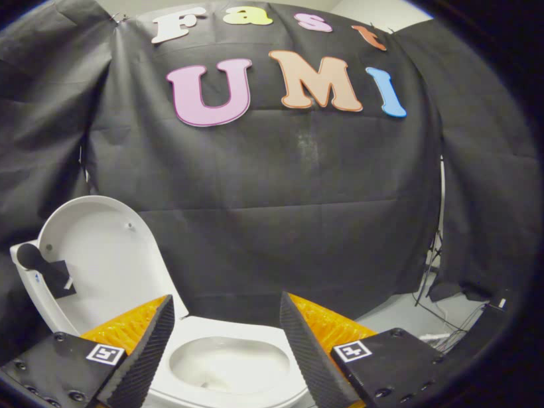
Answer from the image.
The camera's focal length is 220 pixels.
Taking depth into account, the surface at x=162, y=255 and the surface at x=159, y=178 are 310 millimeters apart.
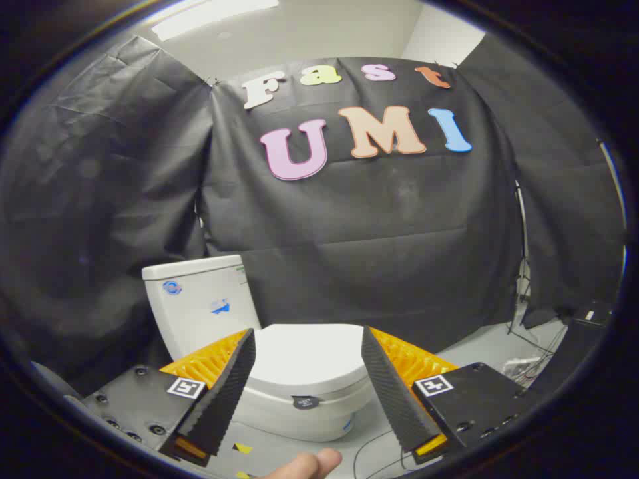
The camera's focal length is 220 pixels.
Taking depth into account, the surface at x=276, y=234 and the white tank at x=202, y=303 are 461 millimeters apart.
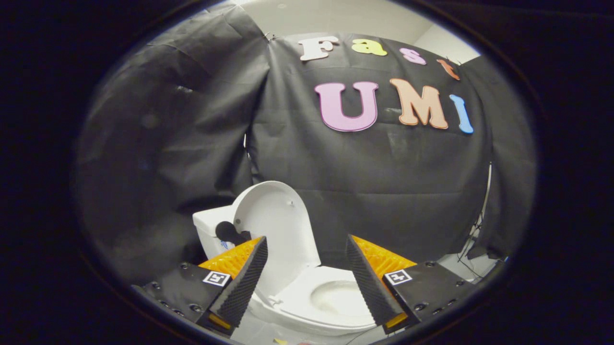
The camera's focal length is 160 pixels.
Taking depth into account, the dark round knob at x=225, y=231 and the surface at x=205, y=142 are 419 millimeters apart.
